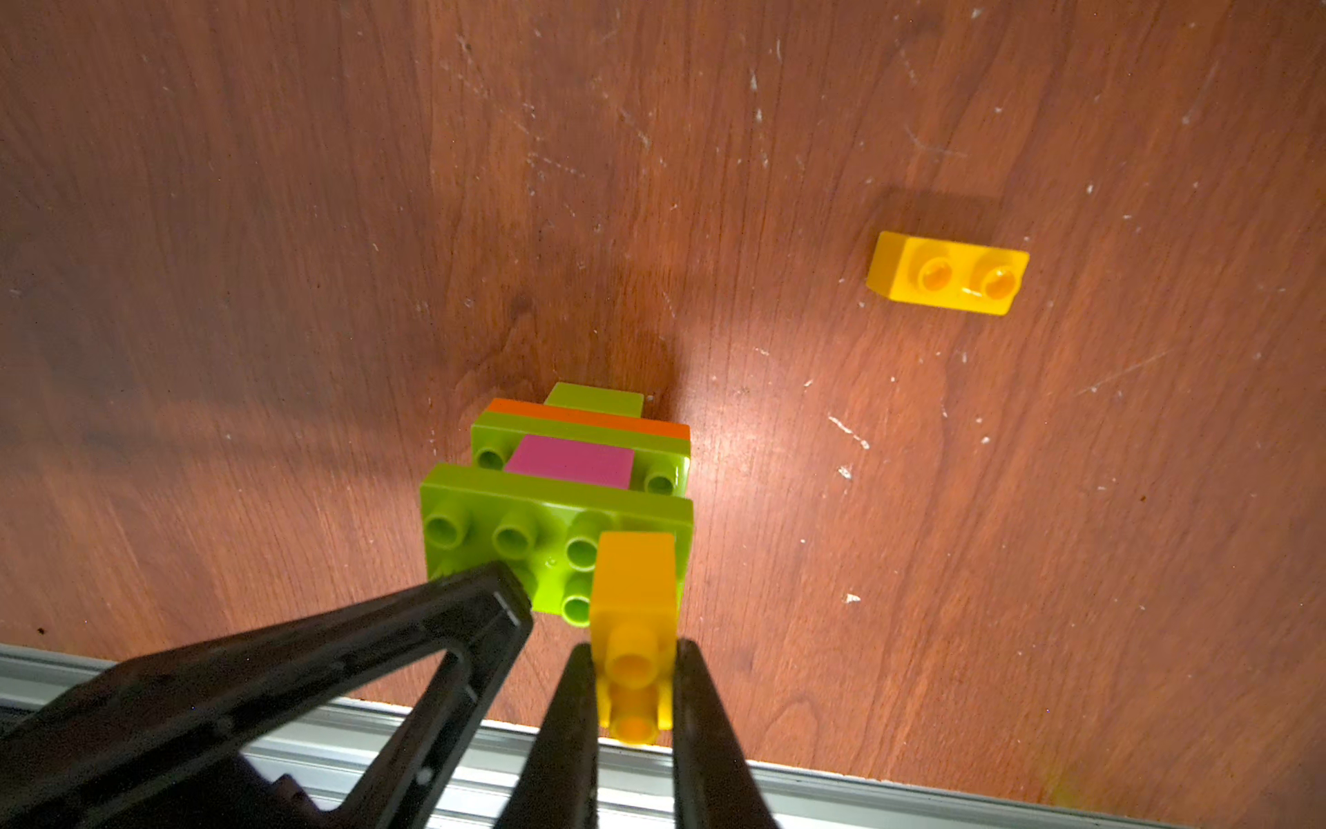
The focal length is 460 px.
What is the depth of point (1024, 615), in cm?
18.9
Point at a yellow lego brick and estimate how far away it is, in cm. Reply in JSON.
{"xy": [927, 271], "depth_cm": 12.5}
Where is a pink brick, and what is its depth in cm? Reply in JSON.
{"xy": [554, 459], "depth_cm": 11.8}
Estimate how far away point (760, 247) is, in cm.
14.6
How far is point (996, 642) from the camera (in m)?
0.195
